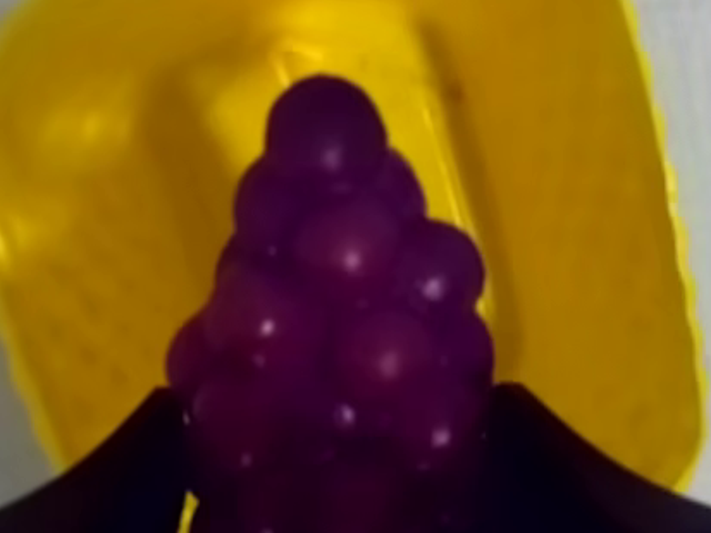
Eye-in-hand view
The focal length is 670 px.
pixel (47,122) vs pixel (670,86) nearer camera - pixel (47,122)
range to pixel (119,81) - 23 centimeters
distance camera to pixel (577,128) - 20 centimeters
shallower of pixel (572,253) and pixel (496,305) - pixel (572,253)
pixel (183,136) distance from pixel (47,122) - 7 centimeters
lens-to-pixel (183,136) distance - 27 centimeters
